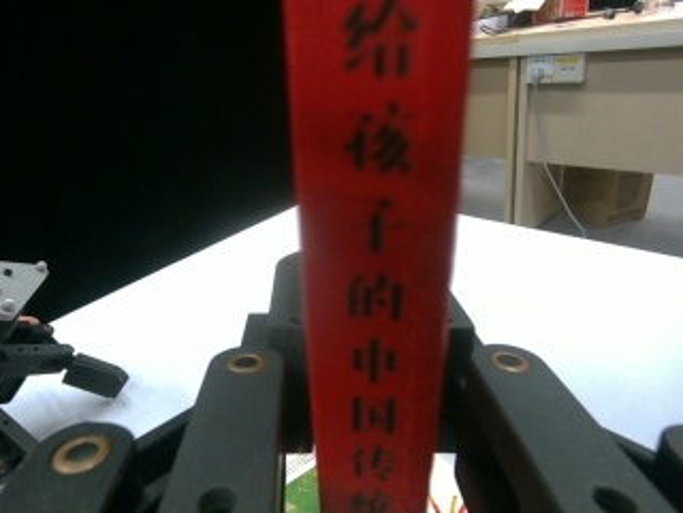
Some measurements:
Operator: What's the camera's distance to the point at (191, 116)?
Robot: 123.8 centimeters.
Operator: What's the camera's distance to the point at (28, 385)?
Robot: 35.3 centimeters.
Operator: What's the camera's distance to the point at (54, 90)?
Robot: 97.7 centimeters.
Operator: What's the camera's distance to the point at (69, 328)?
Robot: 42.2 centimeters.
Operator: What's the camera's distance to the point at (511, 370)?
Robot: 7.2 centimeters.
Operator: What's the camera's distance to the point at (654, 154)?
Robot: 141.4 centimeters.
